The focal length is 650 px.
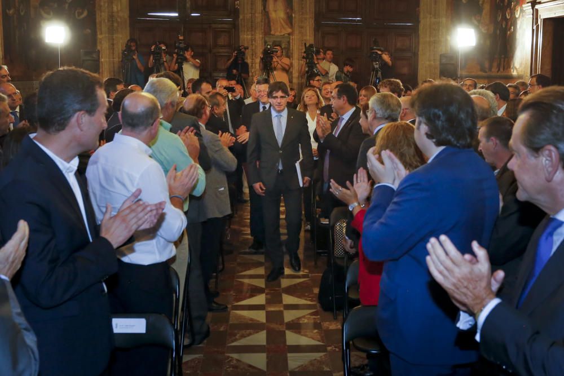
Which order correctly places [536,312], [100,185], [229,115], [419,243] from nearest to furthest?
[536,312], [419,243], [100,185], [229,115]

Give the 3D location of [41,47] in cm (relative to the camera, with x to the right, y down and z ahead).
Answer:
(-513, -299, 1386)

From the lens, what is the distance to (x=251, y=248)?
24.3 feet

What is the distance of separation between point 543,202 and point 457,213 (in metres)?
0.59

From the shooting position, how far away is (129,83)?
1241 cm

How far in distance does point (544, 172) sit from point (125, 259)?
7.08 ft

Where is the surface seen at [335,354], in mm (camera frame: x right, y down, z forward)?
(381, 1177, 4602)

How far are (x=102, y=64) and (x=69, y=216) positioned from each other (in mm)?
13014

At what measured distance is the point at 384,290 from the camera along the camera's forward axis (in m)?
2.60

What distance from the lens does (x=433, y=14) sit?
15445 mm

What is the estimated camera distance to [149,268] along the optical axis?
3.32 metres

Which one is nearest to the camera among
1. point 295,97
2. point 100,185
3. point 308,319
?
point 100,185

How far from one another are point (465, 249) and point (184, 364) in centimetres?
258

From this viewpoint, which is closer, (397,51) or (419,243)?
(419,243)

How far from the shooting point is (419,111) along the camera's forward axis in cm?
256

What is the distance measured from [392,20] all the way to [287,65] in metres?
3.29

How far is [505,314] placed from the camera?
1.66m

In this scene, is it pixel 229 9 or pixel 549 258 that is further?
pixel 229 9

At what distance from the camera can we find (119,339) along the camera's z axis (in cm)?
295

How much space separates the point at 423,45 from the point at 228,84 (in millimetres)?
6771

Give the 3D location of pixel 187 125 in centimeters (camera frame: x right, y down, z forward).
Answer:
(-70, -47, 483)

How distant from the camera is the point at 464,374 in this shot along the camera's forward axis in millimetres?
2621

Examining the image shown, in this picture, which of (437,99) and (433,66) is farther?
(433,66)
